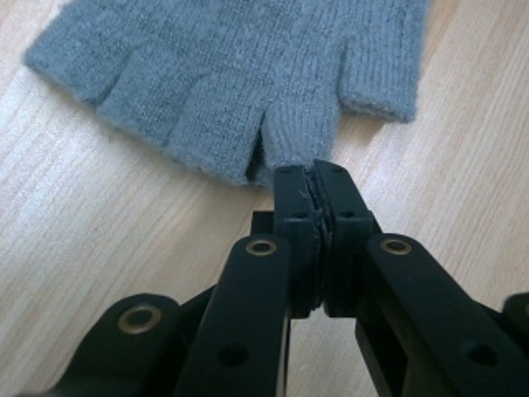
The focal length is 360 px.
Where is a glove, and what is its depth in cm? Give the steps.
Pixel: (250, 75)
Opposite edges: (71, 92), (415, 92)
Size in the image = 415 - 71 = 344 px
True size ~ 11.5 cm
Depth = focal length * true size / size in the image = 360 * 11.5 / 344 = 12.0 cm
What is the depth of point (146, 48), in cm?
11.8
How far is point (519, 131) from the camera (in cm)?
15.1
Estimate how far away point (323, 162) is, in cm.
10.7
